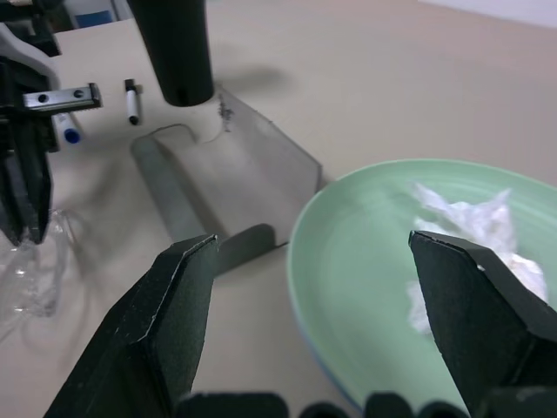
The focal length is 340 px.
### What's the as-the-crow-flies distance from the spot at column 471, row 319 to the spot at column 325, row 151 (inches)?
9.8 inches

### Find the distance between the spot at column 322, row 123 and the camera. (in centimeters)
34.4 centimeters

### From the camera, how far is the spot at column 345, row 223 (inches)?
8.6 inches

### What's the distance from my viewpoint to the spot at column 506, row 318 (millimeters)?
63 millimeters

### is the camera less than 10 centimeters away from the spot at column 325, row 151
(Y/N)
N

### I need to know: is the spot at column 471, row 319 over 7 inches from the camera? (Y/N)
N

